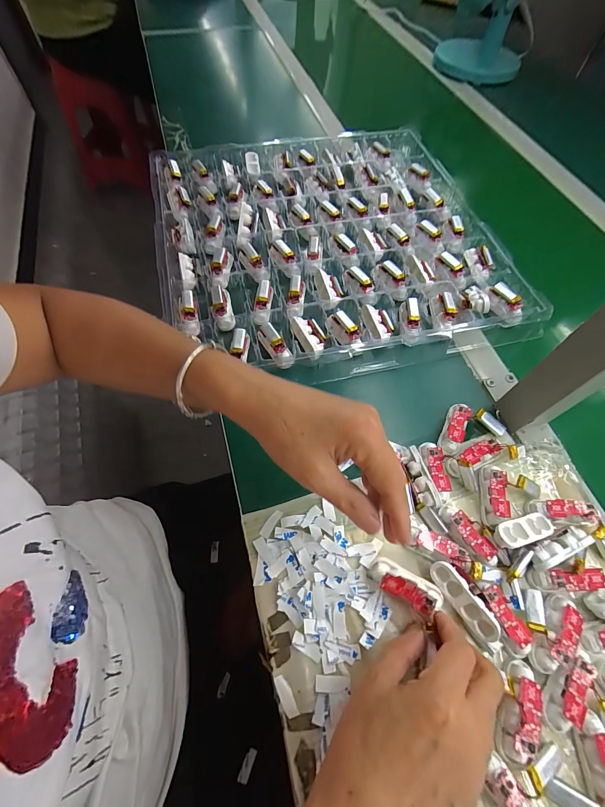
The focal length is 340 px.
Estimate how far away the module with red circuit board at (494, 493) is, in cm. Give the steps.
Endpoints: (491, 467), (497, 525)
Physical size ≈ 5.6 cm
Apparent size = √((497 - 491)² + (525 - 467)²) = 58 px
Depth = focal length × physical size / apparent size = 340 × 5.6 / 58 = 32.8 cm
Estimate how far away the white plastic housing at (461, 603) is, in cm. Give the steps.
Endpoints: (435, 562), (496, 643)
Physical size ≈ 8.4 cm
Apparent size = √((496 - 435)² + (643 - 562)²) = 101 px
Depth = focal length × physical size / apparent size = 340 × 8.4 / 101 = 28.3 cm
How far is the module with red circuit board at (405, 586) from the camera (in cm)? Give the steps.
Endpoints: (372, 562), (440, 610)
Physical size ≈ 6.9 cm
Apparent size = √((440 - 372)² + (610 - 562)²) = 83 px
Depth = focal length × physical size / apparent size = 340 × 6.9 / 83 = 28.3 cm
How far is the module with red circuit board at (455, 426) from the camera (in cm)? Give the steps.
Endpoints: (463, 404), (446, 454)
Physical size ≈ 5.6 cm
Apparent size = √((463 - 446)² + (454 - 404)²) = 53 px
Depth = focal length × physical size / apparent size = 340 × 5.6 / 53 = 35.9 cm
